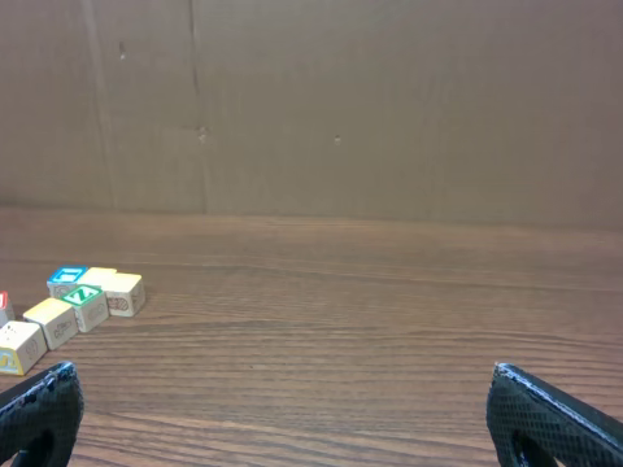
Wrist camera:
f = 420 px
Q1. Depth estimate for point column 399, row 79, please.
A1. 0.545 m.

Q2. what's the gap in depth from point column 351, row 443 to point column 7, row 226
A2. 0.282 m.

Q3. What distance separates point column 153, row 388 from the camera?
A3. 0.322 m.

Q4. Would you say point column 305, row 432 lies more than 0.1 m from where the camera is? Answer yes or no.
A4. Yes.

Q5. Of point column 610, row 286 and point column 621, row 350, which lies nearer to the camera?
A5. Point column 621, row 350.

